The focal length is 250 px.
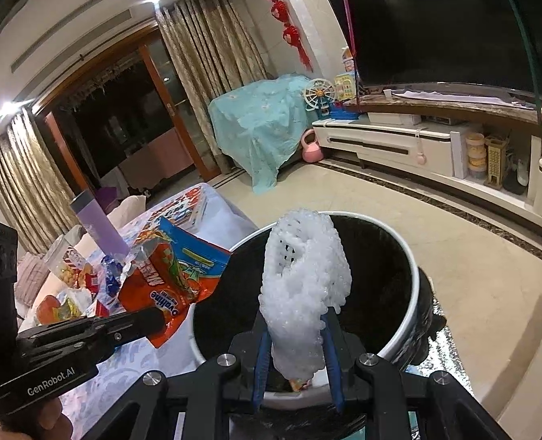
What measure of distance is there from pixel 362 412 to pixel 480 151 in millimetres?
1082

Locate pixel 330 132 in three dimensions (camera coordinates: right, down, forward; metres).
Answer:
(0.393, -0.609, 1.598)

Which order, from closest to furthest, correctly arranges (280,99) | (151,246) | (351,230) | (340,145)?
1. (151,246)
2. (351,230)
3. (340,145)
4. (280,99)

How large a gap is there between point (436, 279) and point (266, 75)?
264.2 centimetres

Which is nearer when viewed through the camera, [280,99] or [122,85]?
[280,99]

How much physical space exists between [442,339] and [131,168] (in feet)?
13.294

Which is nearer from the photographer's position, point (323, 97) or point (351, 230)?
point (351, 230)

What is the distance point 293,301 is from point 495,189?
106.1 cm

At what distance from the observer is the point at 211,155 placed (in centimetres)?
273.2

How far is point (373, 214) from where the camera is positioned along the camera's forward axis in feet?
3.568

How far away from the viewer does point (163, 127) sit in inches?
126.65

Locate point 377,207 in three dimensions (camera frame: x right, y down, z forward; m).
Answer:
(0.505, -0.067, 1.109)

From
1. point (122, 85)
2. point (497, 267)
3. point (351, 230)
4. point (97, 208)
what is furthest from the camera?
point (122, 85)

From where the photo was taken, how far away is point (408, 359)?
0.119 metres

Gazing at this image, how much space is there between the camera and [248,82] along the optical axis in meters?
2.429

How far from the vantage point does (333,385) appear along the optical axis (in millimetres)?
67

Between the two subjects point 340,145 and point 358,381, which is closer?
point 358,381

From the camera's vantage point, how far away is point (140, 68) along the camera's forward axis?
260.6cm

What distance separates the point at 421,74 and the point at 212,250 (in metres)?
1.266

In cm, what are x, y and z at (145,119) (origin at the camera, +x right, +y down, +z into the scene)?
(-181.1, -148.6, 304.5)

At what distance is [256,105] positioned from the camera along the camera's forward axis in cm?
191.8

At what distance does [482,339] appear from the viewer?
40.7 cm

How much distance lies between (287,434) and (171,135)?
3868 millimetres
